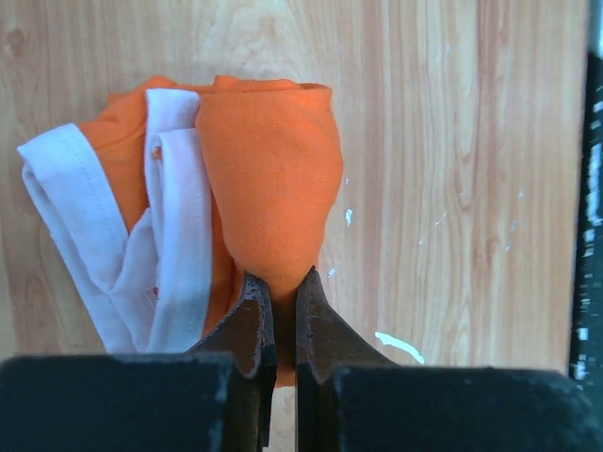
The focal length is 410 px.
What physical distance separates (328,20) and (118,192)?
0.365 ft

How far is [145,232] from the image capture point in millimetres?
134

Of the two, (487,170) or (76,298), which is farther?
(487,170)

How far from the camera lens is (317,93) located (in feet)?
0.393

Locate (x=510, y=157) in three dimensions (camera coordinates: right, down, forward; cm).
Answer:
(10.6, -3.5, 20.9)

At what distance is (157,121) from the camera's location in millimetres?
128

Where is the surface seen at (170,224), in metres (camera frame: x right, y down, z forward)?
(-0.041, 0.000, 0.127)

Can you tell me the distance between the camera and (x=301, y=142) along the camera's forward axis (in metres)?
0.116

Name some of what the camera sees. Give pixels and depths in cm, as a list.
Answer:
- underwear (261, 178): 11.6 cm

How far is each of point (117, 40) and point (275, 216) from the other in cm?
9.3

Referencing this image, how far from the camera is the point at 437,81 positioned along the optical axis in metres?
0.191

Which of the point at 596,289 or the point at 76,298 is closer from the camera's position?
the point at 76,298

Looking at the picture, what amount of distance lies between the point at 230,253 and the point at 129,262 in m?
0.034

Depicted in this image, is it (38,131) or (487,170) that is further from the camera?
(487,170)

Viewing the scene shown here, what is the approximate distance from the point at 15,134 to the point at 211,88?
74 millimetres

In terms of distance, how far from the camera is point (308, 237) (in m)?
0.123

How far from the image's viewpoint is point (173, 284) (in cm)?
12.9

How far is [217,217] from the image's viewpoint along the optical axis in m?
0.132
